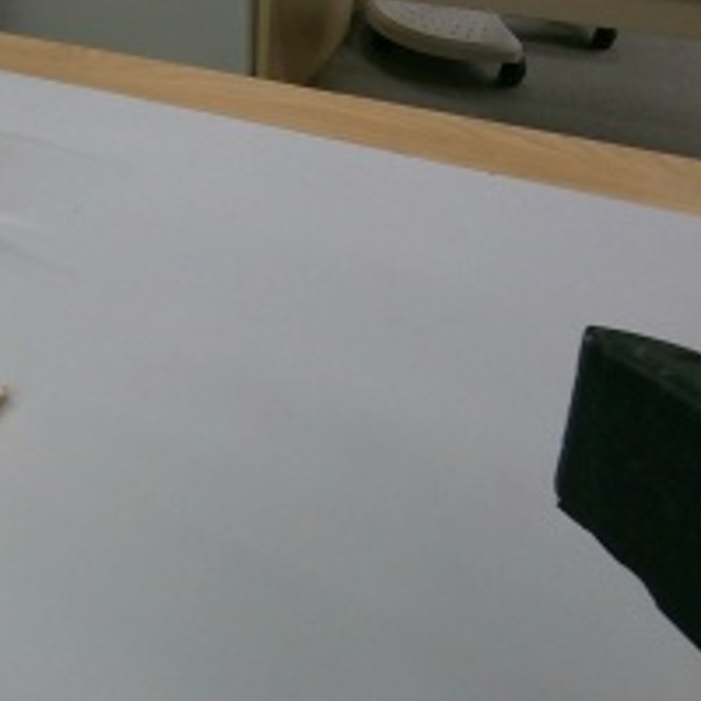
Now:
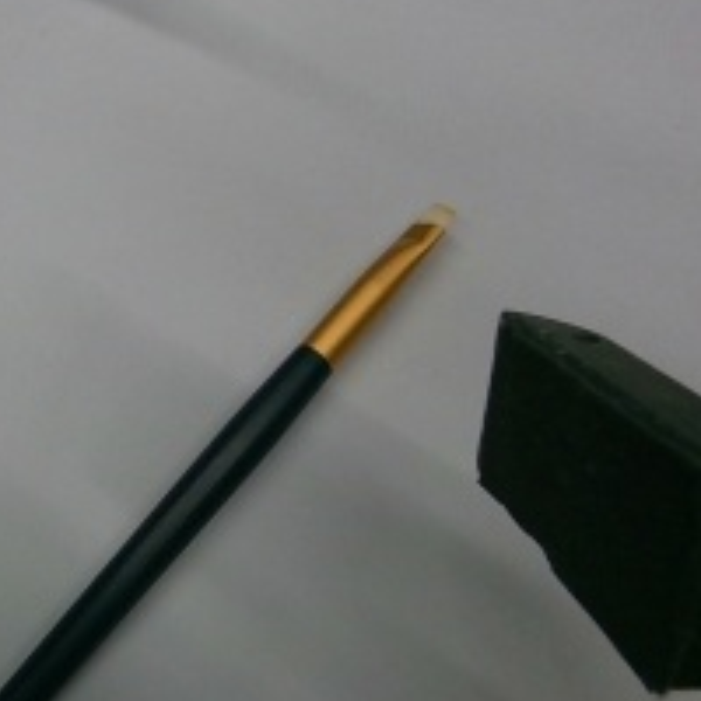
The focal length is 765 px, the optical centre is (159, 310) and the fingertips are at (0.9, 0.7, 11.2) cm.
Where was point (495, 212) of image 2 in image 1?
[36, 387]
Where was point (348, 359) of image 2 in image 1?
out of view
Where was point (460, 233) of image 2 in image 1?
[16, 398]
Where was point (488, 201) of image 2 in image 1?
[40, 383]
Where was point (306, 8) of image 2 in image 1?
out of view
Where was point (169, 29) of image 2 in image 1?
out of view
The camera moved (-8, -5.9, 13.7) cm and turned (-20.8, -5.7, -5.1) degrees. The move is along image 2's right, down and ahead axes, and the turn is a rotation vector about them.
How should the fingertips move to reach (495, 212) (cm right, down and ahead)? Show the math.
In image 1: (36, 387)
Lens distortion: small
Without the rotation = (36, 387) rotated by (20.8, 5.7, 5.1) degrees = (117, 97)
Shift in x = 117 − 495 = -378 px
Pixels from centre = 117 − 159 = -42 px
Depth = (focal length × move right − pixels from centre × move ahead) / shift = (765 × (-8) − (-42) × 13.7) / (-378) = (-6120 − (-575.4)) / (-378) = -5544.6 / (-378) = 14.7 cm
Right of the camera = (x − centre x) × depth / focal length = (495 − 159) × 14.7 / 765 = 6.5 cm
Down from the camera = (y − centre y) × depth / focal length = (212 − 310) × 14.7 / 765 = -1.9 cm
From the fingertips = (right, down, depth) − fingertips = (6.5, -1.9, 14.7) − (0.9, 0.7, 11.2) = (5.6, -2.6, 3.5) cm
Would the fingertips close on that exact spot? no
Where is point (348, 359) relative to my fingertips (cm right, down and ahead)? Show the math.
In image 1: out of view, so can't triangulate
Depth by eye ≈ 13.3 cm
Right of the camera = (x − centre x) × depth / focal length = (348 − 159) × 13.3 / 765 = 3.3 cm
Down from the camera = (y − centre y) × depth / focal length = (359 − 310) × 13.3 / 765 = 0.9 cm
From the fingertips = (right, down, depth) − fingertips = (3.3, 0.9, 13.3) − (0.9, 0.7, 11.2) = (2.4, 0.2, 2.1) cm
Would the fingertips close on that exact spot? no
